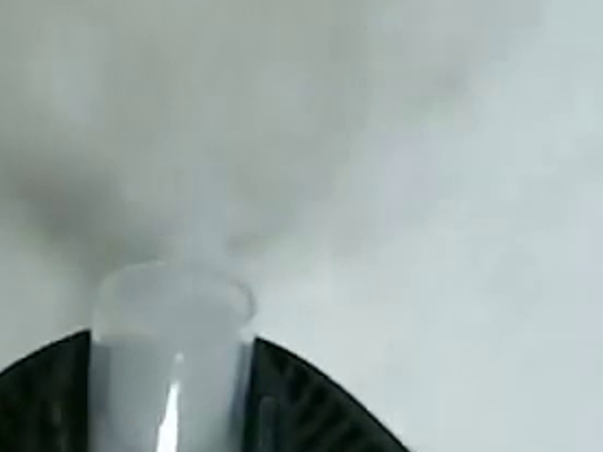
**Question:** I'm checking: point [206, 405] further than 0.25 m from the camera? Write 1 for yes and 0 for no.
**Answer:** 0

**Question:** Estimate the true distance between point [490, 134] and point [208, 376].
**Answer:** 0.053 m

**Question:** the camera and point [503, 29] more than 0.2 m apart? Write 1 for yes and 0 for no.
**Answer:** 0

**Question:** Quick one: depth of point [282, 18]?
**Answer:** 0.129 m

